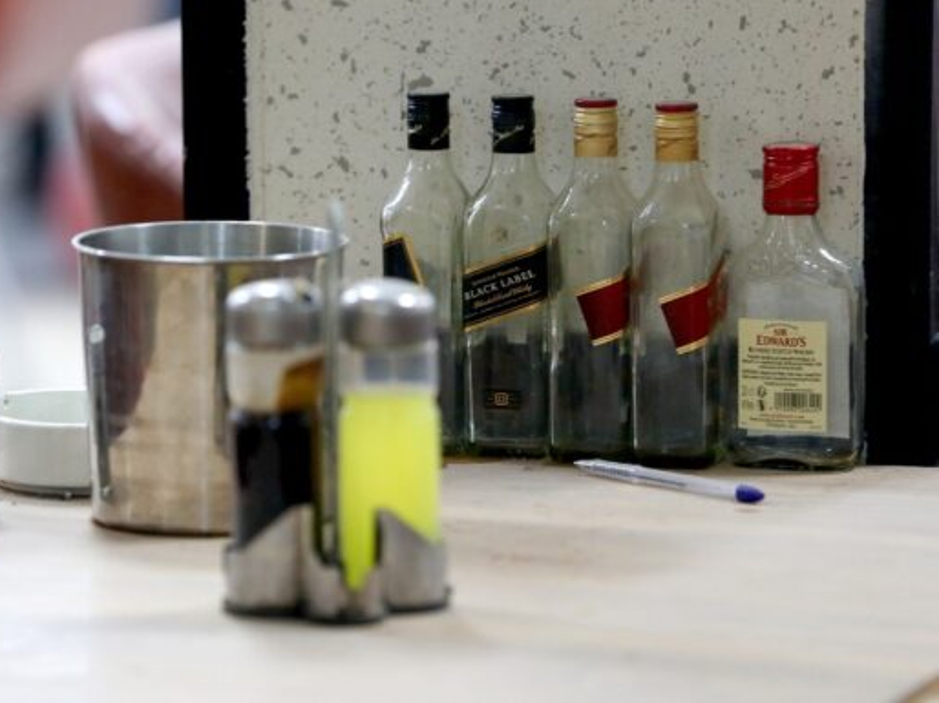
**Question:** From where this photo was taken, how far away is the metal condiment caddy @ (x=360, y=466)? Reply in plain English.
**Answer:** The camera depth at the metal condiment caddy @ (x=360, y=466) is 156 centimetres.

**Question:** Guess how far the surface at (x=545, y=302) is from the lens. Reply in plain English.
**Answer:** The estimated depth of the surface at (x=545, y=302) from the camera is 187 centimetres.

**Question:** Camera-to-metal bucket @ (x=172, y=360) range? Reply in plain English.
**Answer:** The metal bucket @ (x=172, y=360) sits 169 centimetres from the camera.

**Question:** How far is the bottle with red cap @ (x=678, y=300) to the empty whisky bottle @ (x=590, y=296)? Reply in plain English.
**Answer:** A string stretched from the bottle with red cap @ (x=678, y=300) to the empty whisky bottle @ (x=590, y=296) would measure 5 centimetres.

